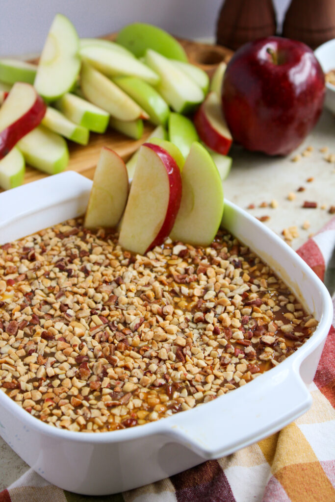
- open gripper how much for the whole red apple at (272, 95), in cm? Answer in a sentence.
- The estimated width of the whole red apple at (272, 95) is 7.6 cm.
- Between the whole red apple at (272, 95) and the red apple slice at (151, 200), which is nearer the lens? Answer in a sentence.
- Of the red apple slice at (151, 200) and the whole red apple at (272, 95), the shallower in depth is the red apple slice.
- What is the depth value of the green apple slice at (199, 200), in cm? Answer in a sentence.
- From the lens, the green apple slice at (199, 200) is about 43.8 cm away.
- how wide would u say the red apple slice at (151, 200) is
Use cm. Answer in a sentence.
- From the image, the width of the red apple slice at (151, 200) is estimated at 2.7 cm.
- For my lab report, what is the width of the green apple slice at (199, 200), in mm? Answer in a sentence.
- The width of the green apple slice at (199, 200) is 23 mm.
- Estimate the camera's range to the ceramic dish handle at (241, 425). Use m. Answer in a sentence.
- Relative to the camera, the ceramic dish handle at (241, 425) sits at a depth of 0.331 m.
